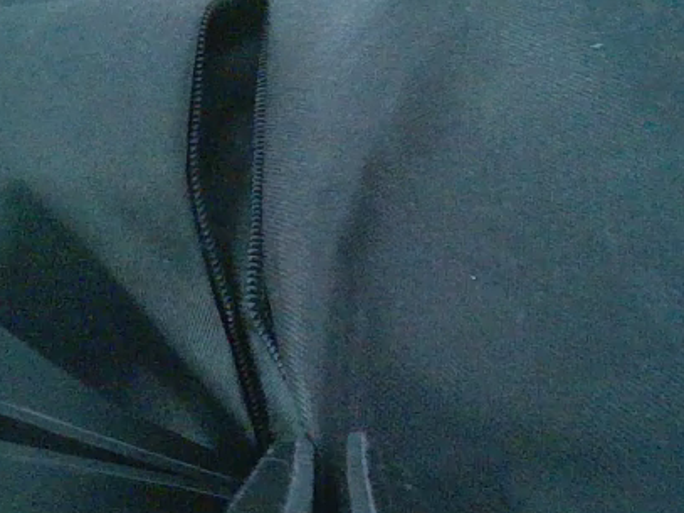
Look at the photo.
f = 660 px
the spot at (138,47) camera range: 6.5 in
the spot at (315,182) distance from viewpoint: 4.7 in
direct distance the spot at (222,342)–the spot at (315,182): 1.8 in
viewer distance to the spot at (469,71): 4.6 in
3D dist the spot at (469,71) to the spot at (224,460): 3.6 in
